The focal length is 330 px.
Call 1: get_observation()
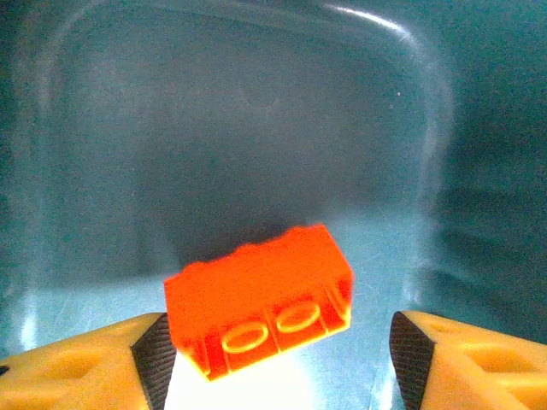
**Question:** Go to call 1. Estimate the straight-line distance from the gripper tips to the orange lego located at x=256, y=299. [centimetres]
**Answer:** 1.5 centimetres

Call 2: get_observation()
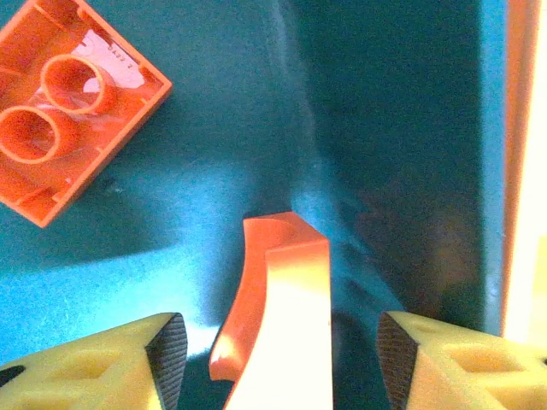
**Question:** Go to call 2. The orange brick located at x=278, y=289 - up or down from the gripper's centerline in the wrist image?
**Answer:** up

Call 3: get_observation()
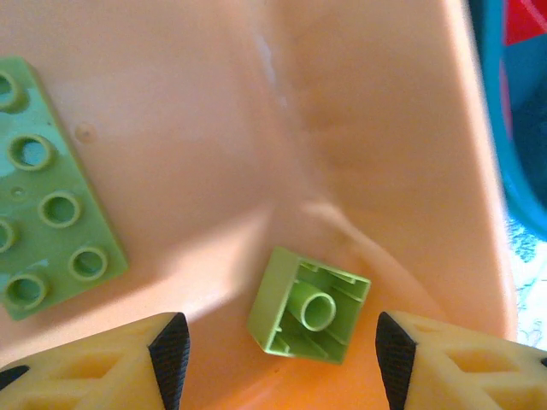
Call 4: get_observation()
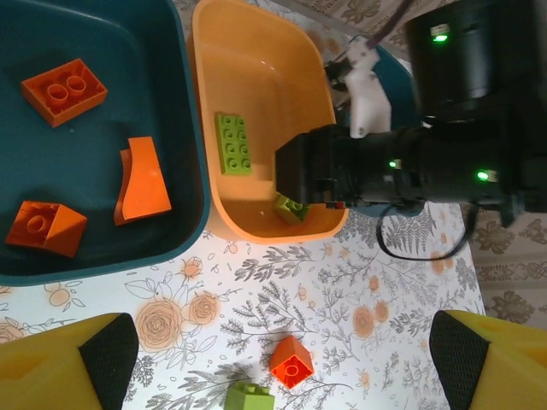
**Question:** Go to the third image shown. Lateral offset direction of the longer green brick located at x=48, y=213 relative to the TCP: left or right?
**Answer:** left

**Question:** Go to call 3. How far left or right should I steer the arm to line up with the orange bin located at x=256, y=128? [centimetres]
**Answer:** left: 0.9 centimetres

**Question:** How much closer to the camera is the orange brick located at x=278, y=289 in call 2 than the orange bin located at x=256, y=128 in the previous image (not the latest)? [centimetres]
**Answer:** 2.8 centimetres

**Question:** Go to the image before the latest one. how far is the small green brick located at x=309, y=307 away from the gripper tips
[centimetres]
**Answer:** 2.2 centimetres

